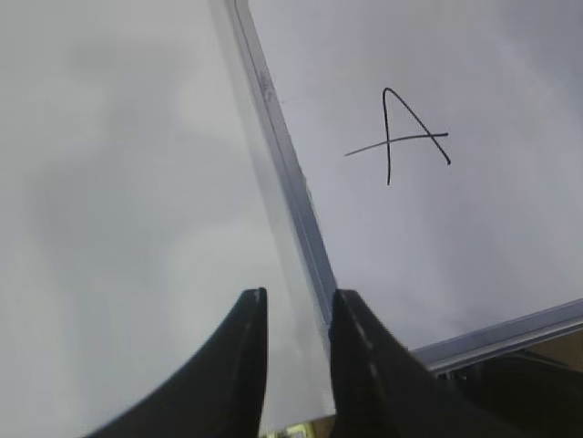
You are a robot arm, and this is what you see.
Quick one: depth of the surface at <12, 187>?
About 368 mm from the camera.

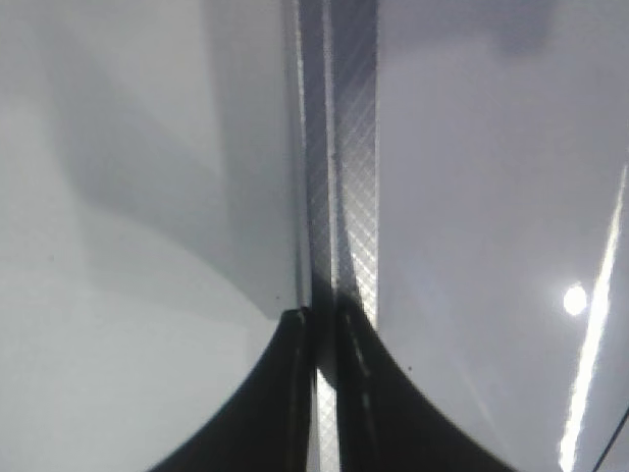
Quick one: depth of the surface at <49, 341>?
About 128 mm from the camera.

